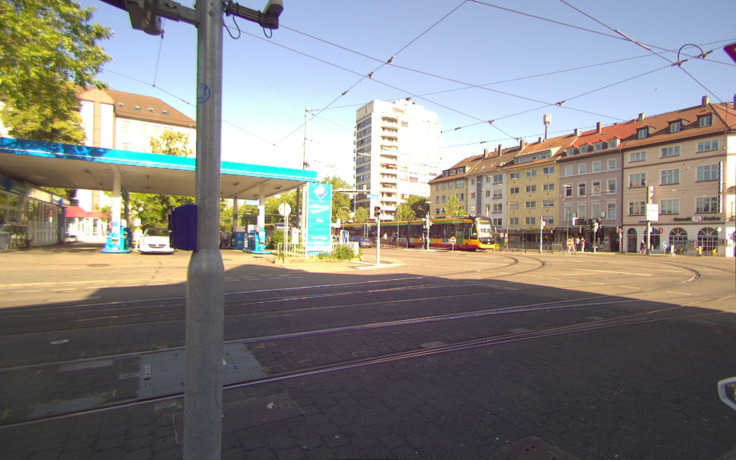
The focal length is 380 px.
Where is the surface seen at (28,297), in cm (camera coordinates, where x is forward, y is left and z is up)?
(767, 695, -126)

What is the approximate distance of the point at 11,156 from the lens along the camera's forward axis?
737 inches

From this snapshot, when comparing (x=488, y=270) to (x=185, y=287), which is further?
(x=488, y=270)

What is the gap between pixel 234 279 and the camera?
36.6 ft

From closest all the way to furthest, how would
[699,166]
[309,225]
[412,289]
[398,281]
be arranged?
[412,289] → [398,281] → [309,225] → [699,166]

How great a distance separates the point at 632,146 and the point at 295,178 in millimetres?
51786

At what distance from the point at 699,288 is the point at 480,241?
26.3 metres

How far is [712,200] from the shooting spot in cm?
4585

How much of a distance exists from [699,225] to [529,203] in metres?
23.8

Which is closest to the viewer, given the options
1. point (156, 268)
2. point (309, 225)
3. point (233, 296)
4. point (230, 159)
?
point (233, 296)

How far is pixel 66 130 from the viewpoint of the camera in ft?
144

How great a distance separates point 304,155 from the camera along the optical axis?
3241 centimetres

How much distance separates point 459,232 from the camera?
38.5 meters

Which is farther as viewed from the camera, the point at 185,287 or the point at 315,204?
the point at 315,204

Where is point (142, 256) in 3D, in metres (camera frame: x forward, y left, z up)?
(17.75, 10.76, -1.06)

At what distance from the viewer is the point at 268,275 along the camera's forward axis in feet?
41.8

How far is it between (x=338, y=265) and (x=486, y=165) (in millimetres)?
67613

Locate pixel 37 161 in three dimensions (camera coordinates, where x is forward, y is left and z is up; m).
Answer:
(19.99, 17.65, 3.61)

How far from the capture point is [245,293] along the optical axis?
8.36 m

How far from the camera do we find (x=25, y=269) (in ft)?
42.2

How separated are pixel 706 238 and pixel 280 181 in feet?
187

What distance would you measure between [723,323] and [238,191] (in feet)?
102

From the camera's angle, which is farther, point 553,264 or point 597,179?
point 597,179
